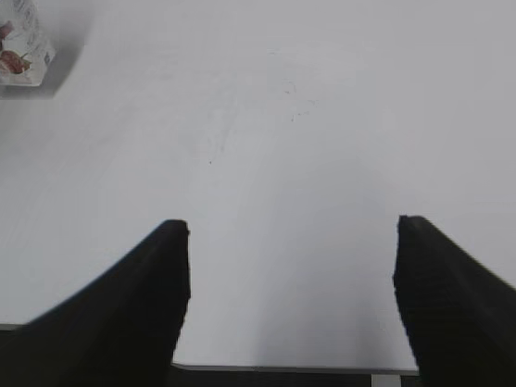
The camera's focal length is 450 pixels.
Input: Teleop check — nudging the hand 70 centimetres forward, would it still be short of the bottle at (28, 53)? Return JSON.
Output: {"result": false}
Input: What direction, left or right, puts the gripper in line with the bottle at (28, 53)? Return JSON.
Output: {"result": "left"}
